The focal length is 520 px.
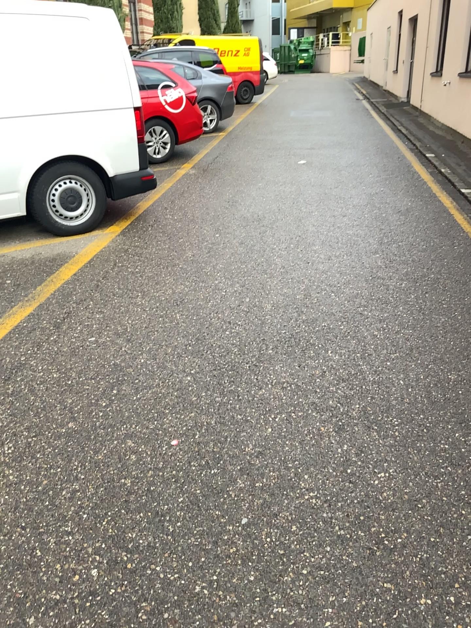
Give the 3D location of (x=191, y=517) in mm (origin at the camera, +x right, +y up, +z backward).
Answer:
(-156, -760, -1883)

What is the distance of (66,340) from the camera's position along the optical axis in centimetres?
306

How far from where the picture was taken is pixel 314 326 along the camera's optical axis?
10.6ft

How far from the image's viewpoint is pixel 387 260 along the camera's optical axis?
4215mm

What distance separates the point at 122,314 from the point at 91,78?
2325mm

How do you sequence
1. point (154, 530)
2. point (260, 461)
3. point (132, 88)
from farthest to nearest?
point (132, 88), point (260, 461), point (154, 530)

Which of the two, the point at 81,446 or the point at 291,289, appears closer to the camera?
the point at 81,446

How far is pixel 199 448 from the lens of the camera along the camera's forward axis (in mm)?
2229

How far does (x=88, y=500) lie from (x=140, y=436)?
0.40 metres

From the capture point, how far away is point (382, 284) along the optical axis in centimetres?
380

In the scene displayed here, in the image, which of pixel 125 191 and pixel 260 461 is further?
pixel 125 191

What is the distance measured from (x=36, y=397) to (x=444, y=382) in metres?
2.04

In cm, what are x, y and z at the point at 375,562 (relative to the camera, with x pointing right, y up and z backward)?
(46, -84, -172)

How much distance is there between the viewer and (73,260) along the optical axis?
4.29 m

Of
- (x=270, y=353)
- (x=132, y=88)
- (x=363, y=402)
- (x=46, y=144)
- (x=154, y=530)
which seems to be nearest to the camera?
(x=154, y=530)

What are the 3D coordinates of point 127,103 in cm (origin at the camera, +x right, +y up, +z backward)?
(-97, 185, -473)

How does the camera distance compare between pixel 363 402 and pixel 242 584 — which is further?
pixel 363 402

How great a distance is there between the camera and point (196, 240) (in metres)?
4.64

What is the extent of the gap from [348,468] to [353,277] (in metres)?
2.08

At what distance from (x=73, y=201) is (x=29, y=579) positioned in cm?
359

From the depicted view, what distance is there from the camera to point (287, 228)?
4.88 m

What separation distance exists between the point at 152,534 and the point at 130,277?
2418mm

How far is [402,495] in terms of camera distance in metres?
1.97
